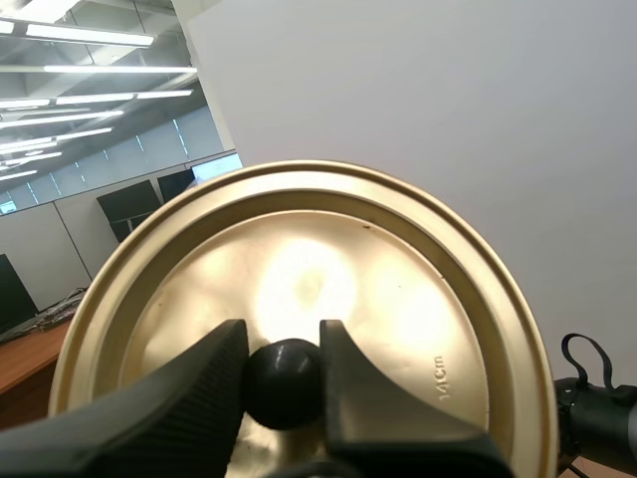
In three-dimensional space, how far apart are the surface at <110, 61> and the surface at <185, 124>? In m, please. 1.000
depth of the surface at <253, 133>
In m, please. 0.657
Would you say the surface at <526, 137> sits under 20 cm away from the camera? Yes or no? No
